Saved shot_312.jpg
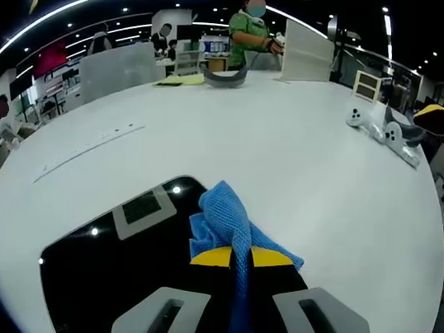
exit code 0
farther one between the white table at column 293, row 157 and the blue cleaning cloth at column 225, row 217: The white table
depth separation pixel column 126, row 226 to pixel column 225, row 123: 18.6 cm
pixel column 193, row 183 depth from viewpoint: 19.0 cm
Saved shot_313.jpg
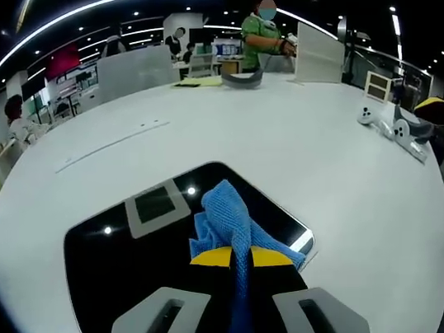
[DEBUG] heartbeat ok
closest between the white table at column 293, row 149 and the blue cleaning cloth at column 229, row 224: The blue cleaning cloth
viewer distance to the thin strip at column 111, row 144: 31.0 cm
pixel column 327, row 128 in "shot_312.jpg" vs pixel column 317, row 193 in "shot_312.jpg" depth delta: 15.3 cm
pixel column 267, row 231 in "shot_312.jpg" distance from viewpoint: 14.7 cm
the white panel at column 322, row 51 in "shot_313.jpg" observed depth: 79.5 cm
